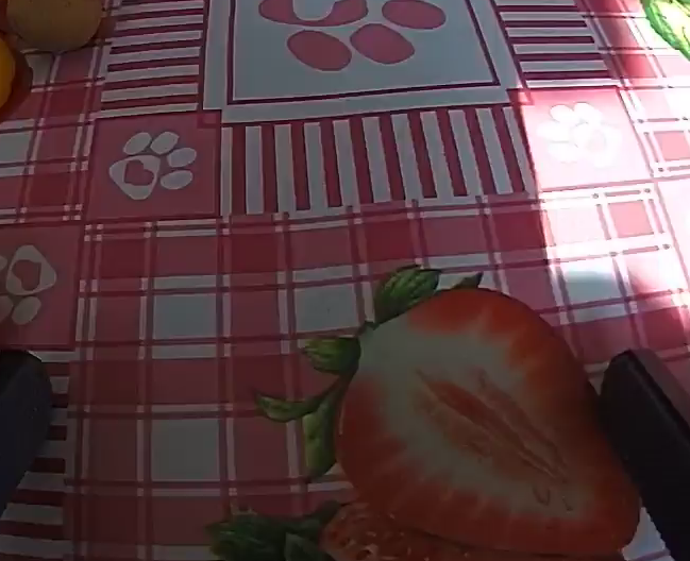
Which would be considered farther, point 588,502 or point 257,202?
point 257,202

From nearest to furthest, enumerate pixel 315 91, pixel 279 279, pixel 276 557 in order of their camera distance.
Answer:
1. pixel 276 557
2. pixel 279 279
3. pixel 315 91

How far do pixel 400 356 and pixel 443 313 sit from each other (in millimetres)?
12

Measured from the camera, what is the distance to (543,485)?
109 millimetres

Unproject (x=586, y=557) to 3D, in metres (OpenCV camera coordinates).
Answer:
(0.042, 0.050, 0.103)

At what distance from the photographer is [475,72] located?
0.151 m

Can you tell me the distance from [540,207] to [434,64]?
0.046 metres

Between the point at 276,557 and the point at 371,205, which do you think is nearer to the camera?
the point at 276,557

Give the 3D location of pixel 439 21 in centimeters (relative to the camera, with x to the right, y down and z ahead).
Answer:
(2.5, -6.6, 15.9)

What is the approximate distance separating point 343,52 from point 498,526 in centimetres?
11.3

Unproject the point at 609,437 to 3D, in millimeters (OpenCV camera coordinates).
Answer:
(47, 29, 109)

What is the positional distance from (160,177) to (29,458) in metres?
0.066

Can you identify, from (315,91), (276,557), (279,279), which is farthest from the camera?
(315,91)

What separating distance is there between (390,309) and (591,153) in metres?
0.062

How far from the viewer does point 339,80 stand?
150 millimetres

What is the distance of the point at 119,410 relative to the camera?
11.4 cm

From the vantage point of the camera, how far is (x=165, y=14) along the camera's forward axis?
159 mm

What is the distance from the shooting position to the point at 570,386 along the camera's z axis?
0.385 feet

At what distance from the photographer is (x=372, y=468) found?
0.363 ft

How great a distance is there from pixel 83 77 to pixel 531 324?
4.73 inches

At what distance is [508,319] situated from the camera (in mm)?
123

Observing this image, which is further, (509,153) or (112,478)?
(509,153)

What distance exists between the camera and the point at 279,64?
152 millimetres
